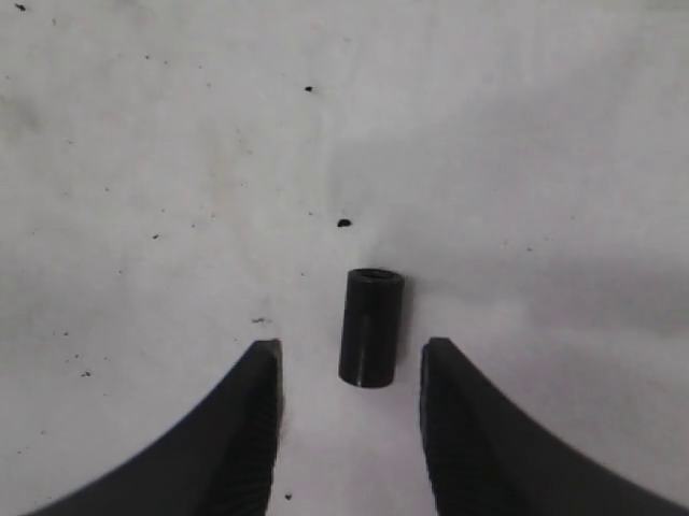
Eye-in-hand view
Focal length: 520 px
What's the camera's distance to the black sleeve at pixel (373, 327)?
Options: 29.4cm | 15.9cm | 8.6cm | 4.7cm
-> 15.9cm
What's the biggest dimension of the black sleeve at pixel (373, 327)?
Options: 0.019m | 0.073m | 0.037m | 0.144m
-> 0.037m
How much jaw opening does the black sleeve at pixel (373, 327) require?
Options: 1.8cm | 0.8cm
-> 1.8cm
